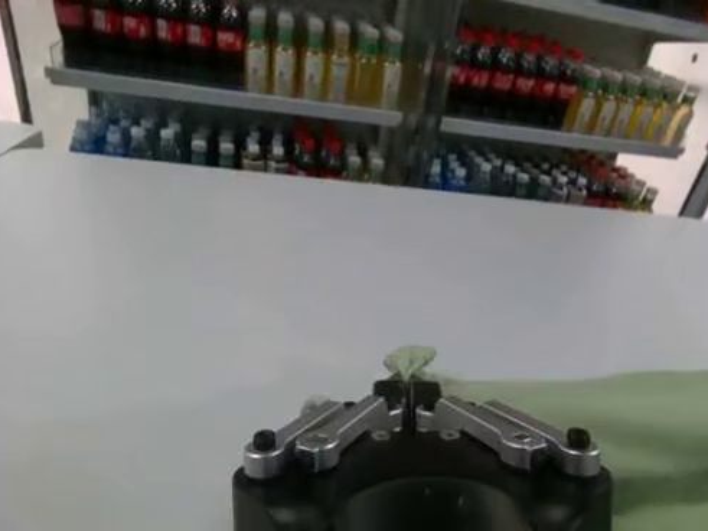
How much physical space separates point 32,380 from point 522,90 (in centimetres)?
142.2

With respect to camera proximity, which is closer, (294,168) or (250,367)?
(250,367)

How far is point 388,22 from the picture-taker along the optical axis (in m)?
1.545

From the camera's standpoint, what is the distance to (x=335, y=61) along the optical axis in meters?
1.268

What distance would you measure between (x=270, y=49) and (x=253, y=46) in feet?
0.150

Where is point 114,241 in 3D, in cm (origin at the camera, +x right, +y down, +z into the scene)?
(-19.1, -1.9, 38.9)

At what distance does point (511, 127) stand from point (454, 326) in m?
1.195

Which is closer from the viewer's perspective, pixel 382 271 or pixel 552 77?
pixel 382 271

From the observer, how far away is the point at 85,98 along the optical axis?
4.964ft

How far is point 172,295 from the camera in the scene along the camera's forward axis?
0.338 metres

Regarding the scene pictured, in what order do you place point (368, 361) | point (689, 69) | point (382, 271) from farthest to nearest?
point (689, 69) → point (382, 271) → point (368, 361)

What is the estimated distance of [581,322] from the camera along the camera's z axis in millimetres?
387

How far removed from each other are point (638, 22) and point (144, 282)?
1524 millimetres

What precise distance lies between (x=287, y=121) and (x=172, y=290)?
126.8cm

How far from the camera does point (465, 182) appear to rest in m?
1.478

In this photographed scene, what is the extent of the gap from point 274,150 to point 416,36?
19.29 inches

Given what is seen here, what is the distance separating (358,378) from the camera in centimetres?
29.1

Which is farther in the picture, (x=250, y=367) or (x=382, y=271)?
(x=382, y=271)

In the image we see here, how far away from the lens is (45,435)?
22.9cm

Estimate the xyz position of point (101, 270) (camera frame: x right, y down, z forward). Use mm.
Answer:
(-182, 4, 351)

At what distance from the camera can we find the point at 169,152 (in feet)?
4.264

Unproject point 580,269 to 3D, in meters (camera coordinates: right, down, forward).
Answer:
(0.231, 0.004, 0.472)

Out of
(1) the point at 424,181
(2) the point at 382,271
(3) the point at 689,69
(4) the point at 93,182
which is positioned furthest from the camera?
(3) the point at 689,69
